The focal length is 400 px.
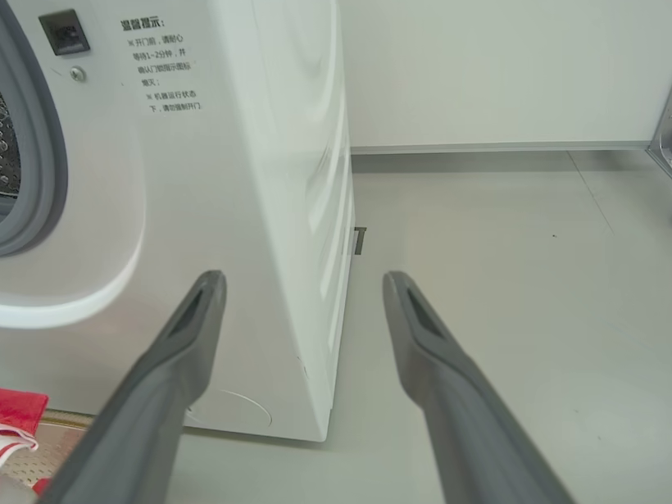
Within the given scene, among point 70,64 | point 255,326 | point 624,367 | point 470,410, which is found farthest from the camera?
point 624,367

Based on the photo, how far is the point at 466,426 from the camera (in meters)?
0.071

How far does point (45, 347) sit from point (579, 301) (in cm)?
76.4

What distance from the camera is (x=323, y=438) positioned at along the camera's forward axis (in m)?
0.485

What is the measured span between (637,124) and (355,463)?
0.852 m

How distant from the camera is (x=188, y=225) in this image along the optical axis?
0.273 metres

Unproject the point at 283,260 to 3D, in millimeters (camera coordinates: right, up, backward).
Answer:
(-42, -5, -307)

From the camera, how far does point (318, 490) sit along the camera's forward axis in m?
0.475

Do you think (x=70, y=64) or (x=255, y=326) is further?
(x=255, y=326)

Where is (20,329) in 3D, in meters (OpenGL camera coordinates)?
(-0.335, -0.080, -0.380)

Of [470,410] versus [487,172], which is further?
[487,172]

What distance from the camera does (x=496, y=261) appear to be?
770 millimetres

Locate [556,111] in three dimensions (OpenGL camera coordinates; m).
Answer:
(0.432, 0.278, -0.864)

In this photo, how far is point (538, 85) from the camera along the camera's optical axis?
2.739ft

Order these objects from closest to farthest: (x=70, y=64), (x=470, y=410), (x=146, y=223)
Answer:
(x=470, y=410), (x=70, y=64), (x=146, y=223)

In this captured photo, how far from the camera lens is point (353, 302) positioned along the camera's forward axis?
707mm

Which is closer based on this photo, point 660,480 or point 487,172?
point 660,480

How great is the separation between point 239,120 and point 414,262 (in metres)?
0.592

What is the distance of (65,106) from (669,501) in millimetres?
694

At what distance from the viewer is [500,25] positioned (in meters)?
0.776

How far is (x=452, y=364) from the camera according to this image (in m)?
0.086

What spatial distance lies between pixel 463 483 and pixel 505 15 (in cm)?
88.1

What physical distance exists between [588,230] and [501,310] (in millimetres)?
279
